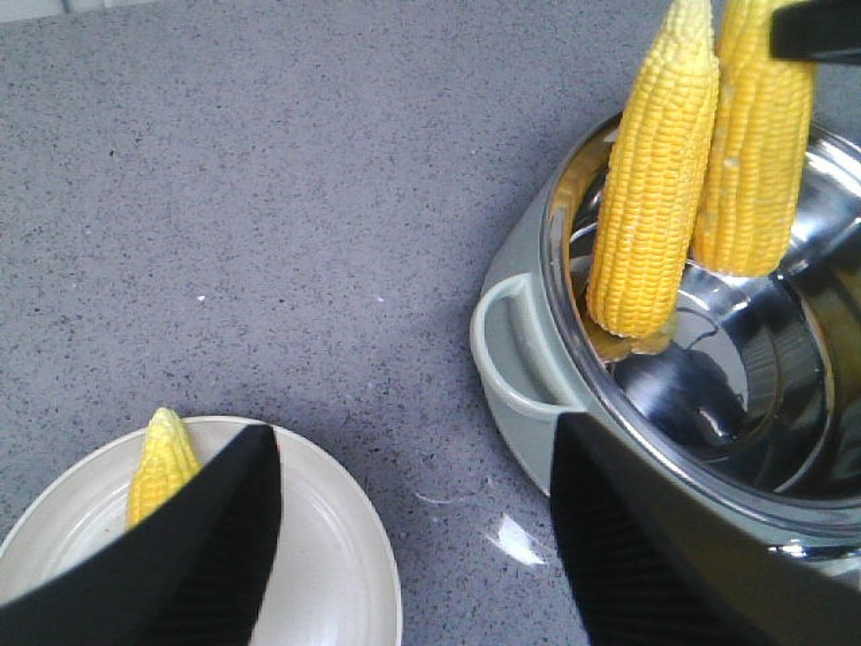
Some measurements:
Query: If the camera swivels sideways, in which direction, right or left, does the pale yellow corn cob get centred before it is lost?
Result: Right.
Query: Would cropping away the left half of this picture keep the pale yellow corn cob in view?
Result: Yes.
